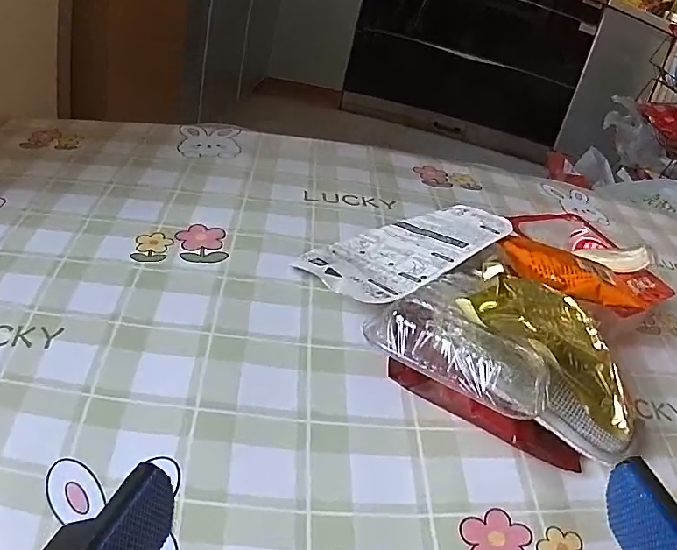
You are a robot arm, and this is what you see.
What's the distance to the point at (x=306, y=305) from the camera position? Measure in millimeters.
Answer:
The point at (x=306, y=305) sits about 390mm away.
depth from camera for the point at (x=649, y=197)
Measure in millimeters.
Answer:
Around 1319mm.
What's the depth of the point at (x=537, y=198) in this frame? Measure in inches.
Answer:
It's 25.0in away.
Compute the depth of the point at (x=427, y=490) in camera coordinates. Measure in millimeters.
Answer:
The point at (x=427, y=490) sits about 278mm away.
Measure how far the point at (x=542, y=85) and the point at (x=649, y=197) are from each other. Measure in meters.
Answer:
Somewhere around 0.856m.
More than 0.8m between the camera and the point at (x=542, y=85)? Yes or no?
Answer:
Yes
